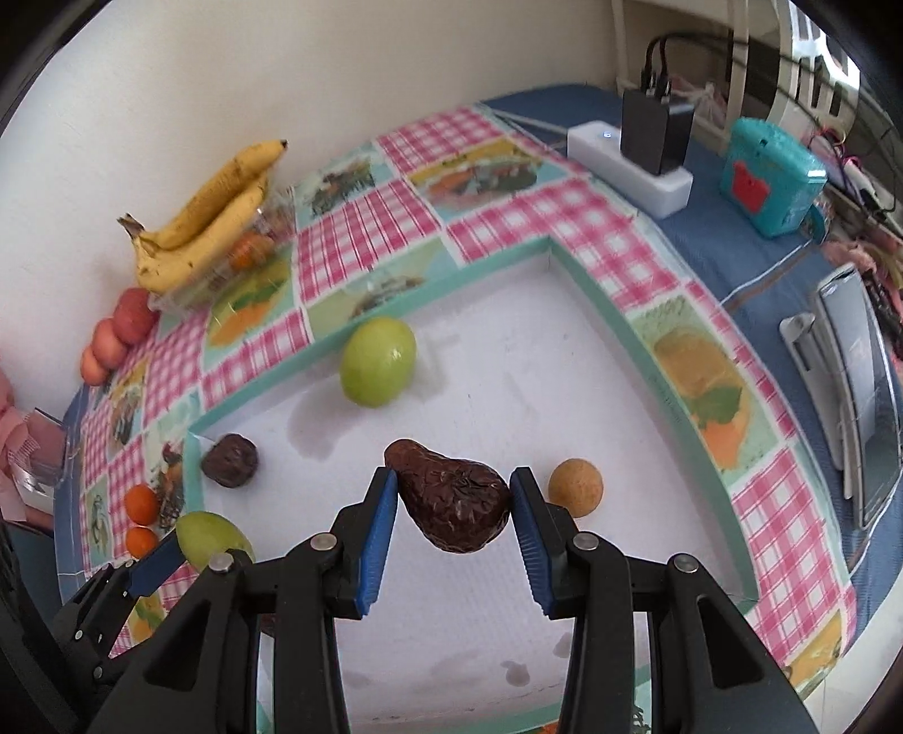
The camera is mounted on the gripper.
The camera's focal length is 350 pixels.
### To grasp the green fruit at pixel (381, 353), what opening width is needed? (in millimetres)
approximately 40 millimetres

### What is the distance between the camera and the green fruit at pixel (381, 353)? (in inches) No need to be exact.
approximately 7 inches

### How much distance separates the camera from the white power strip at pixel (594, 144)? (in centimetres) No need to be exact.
approximately 22 centimetres

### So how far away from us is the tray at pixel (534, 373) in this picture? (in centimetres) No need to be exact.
approximately 19 centimetres

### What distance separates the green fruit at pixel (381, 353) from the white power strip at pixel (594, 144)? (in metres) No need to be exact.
approximately 0.25 metres

